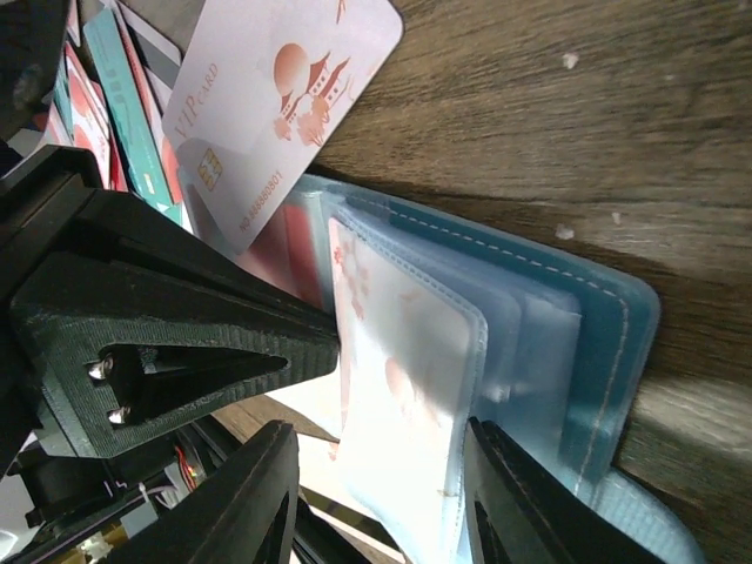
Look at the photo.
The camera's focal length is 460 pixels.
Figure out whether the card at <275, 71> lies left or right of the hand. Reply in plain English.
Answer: Hmm, left.
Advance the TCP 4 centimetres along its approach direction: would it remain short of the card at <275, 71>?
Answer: Yes
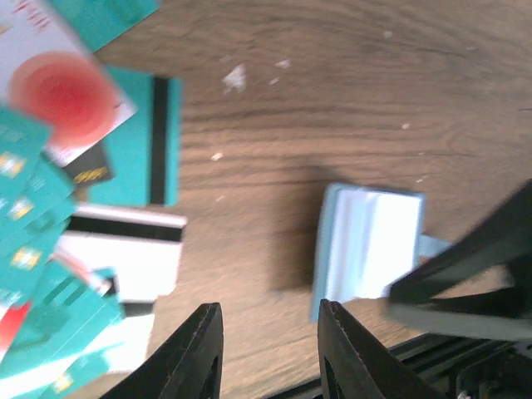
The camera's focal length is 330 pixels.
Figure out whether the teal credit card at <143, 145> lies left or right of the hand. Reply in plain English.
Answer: Hmm, left.
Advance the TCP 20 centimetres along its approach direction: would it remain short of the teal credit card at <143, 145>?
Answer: No
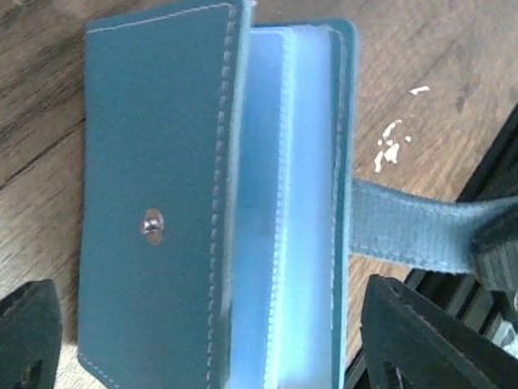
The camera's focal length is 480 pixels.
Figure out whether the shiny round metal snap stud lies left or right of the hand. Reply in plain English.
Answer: Hmm, left.
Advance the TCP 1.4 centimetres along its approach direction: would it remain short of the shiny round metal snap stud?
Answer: Yes
